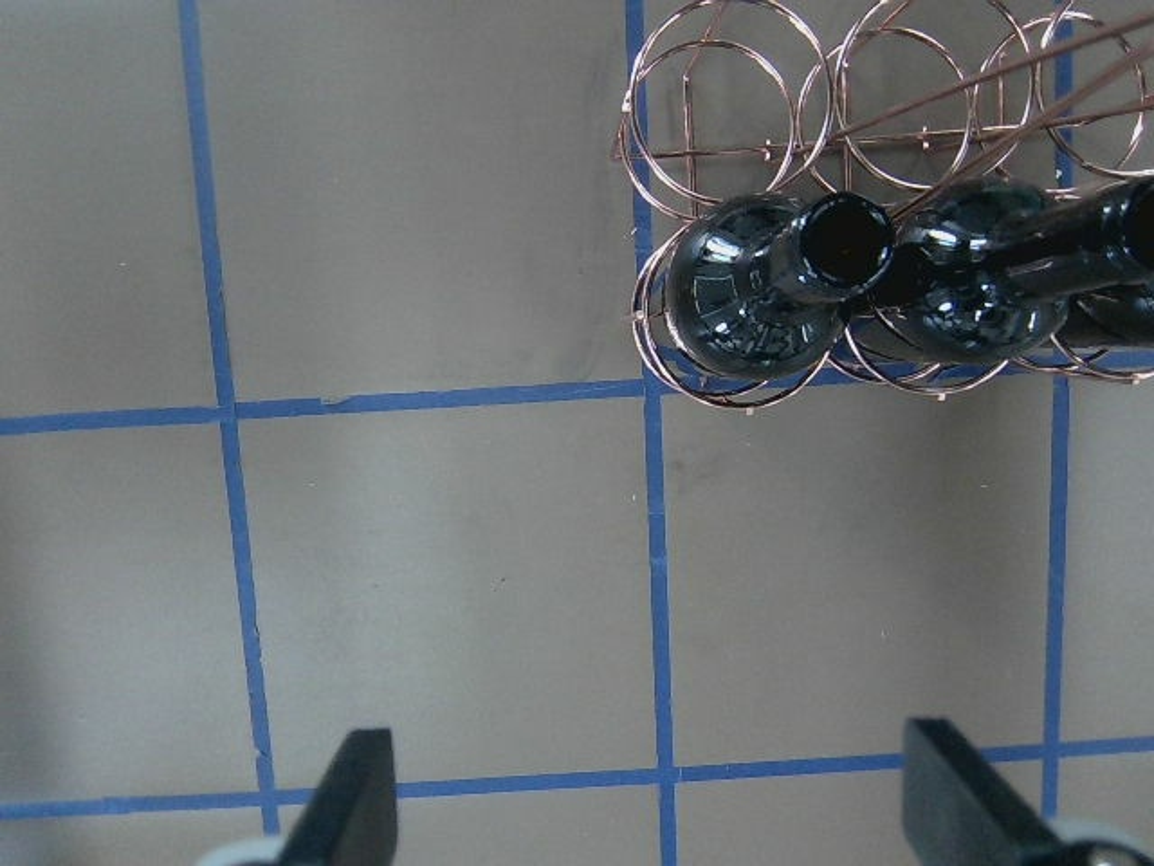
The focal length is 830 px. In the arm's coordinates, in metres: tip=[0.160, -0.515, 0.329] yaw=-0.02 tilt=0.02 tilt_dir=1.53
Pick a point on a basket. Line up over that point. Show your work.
Basket: at (722, 92)
Where the gripper would land: (603, 491)
Gap right in the picture ≈ 0.070 m
Gap up in the picture ≈ 0.222 m
Picture right, in the arm's axes = (cos(yaw), sin(yaw)) = (cos(-0.02), sin(-0.02)) = (1.000, -0.020)
Picture up, in the arm's axes = (-sin(yaw), cos(yaw)) = (0.020, 1.000)
Move = gap right × picture right + gap up × picture up = 0.070 × (1.000, -0.020) + 0.222 × (0.020, 1.000) = (0.074, 0.221) m
Goal = tip + move = (0.160, -0.515) + (0.074, 0.221) = (0.234, -0.294) m
Distance to move = √(0.074² + 0.221²) = 0.233 m
Lined up already (within 0.02 m)? 0.233 ≥ 0.02, so no
